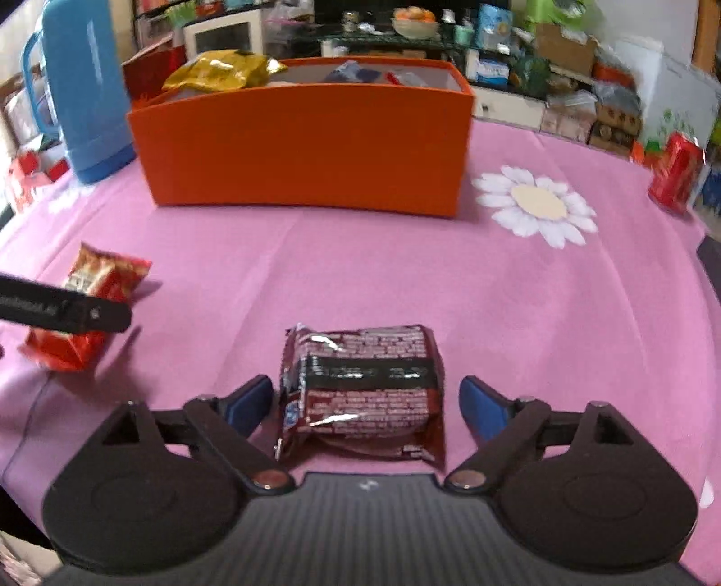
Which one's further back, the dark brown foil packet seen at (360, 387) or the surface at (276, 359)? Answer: surface at (276, 359)
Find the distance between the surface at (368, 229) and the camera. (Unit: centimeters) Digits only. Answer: 24.2
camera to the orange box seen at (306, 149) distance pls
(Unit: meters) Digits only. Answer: 0.220
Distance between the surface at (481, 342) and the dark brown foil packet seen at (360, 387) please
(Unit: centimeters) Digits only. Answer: 8.4
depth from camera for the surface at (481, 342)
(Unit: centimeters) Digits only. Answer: 17.8
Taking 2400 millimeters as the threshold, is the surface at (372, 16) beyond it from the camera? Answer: no
